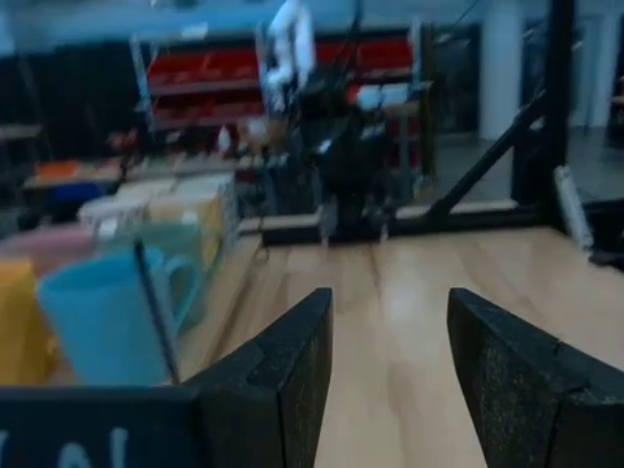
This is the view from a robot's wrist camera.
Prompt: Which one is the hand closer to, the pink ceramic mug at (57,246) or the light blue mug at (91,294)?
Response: the light blue mug

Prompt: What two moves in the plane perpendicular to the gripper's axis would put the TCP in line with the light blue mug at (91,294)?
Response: left: 197 mm, down: 80 mm

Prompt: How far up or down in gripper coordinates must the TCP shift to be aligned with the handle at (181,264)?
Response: down: 94 mm

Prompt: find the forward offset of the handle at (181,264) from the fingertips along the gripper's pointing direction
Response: about 248 mm

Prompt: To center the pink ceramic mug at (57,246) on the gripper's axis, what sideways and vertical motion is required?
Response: left: 305 mm, down: 90 mm

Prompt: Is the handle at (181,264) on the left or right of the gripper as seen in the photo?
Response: left

